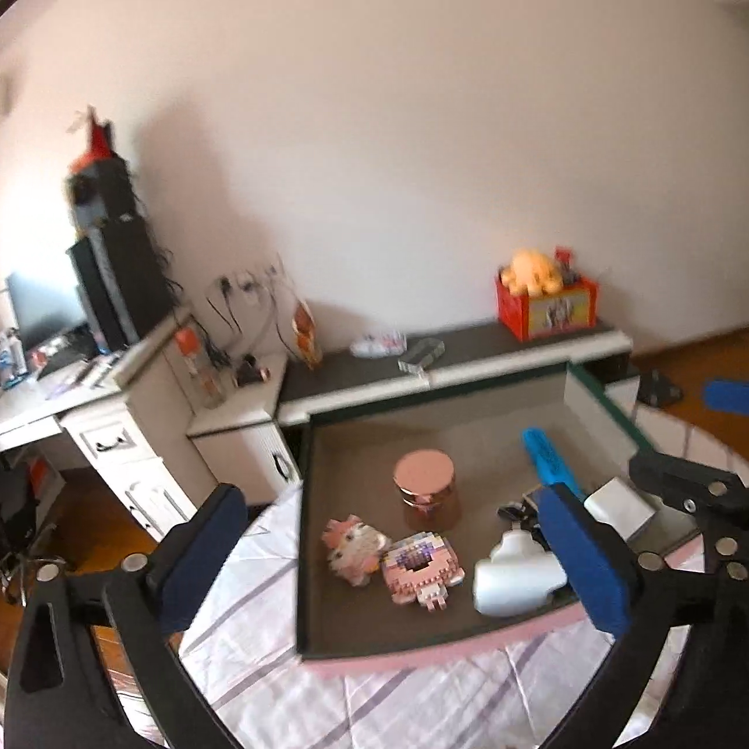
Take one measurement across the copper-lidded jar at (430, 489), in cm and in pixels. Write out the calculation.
Physical size ~ 4.0 cm
Opposite edges: (400, 494), (455, 486)
Size in the image = sqrt((455 - 400)**2 + (494 - 486)**2) = 56 px
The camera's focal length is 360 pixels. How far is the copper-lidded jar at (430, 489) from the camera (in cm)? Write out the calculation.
Depth = focal length * physical size / size in the image = 360 * 4.0 / 56 = 25.7 cm
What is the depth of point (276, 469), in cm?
105.9
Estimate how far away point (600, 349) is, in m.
1.001
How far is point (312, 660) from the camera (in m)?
0.153
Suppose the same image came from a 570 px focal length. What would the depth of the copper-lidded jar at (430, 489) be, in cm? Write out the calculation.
Depth = focal length * physical size / size in the image = 570 * 4.0 / 56 = 40.7 cm
